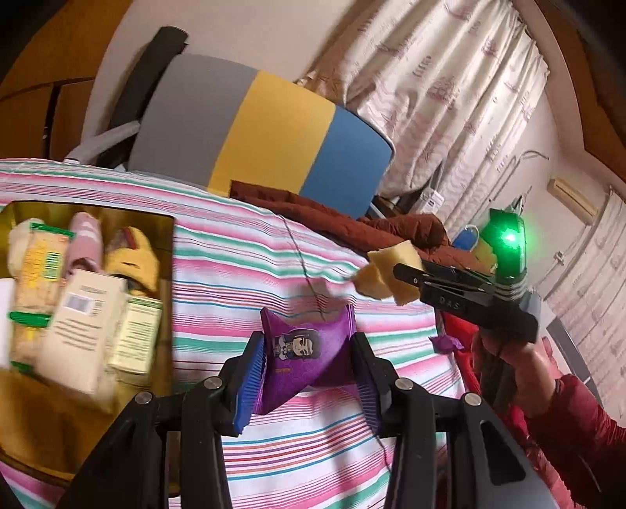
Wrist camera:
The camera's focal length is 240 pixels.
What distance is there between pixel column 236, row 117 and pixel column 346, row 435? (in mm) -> 1007 millimeters or so.
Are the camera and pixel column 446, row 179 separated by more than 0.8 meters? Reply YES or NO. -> YES
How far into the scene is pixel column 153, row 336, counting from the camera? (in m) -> Roughly 0.153 meters.
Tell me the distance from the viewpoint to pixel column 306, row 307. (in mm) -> Around 326 millimeters.
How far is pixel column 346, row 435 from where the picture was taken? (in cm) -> Roughly 19.8 centimeters from the viewpoint.
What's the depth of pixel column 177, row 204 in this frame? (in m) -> The depth is 0.356 meters.
